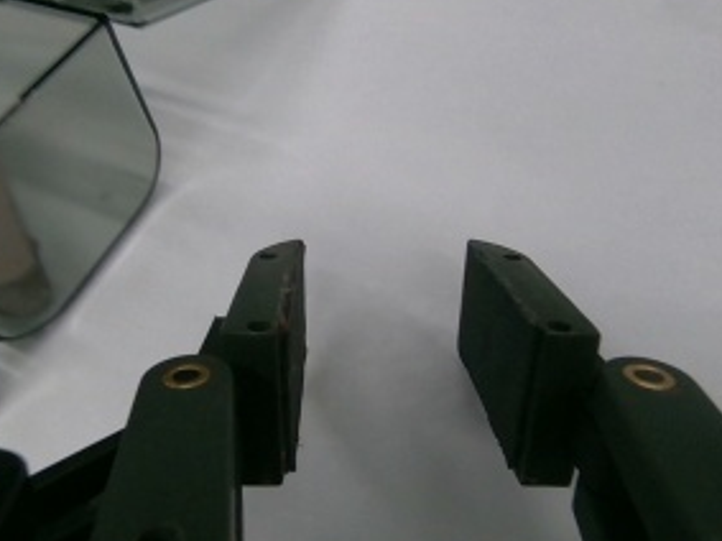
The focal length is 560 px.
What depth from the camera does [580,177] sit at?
0.449ft

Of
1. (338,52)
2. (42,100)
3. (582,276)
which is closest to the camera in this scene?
(42,100)

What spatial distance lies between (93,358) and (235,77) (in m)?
0.091

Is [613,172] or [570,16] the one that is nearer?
[613,172]

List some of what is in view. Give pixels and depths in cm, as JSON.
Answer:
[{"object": "box wall", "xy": [72, 179], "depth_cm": 11.2}]

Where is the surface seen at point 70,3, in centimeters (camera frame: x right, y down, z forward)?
(-5.9, -5.4, 10.9)

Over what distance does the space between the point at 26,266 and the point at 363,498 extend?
8.0 centimetres

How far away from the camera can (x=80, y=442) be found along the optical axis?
4.20 inches

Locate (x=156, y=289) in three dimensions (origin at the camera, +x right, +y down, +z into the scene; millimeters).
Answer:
(-47, 4, 126)

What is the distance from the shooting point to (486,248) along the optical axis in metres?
0.093

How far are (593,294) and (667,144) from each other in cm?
5.0

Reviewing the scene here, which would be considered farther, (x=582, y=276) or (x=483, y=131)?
(x=483, y=131)

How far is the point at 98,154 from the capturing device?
0.116 meters

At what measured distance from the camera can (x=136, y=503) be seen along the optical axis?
0.159ft

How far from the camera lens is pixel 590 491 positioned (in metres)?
0.068

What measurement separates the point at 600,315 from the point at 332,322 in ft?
0.184

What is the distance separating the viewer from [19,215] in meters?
0.102

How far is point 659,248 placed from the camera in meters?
0.125
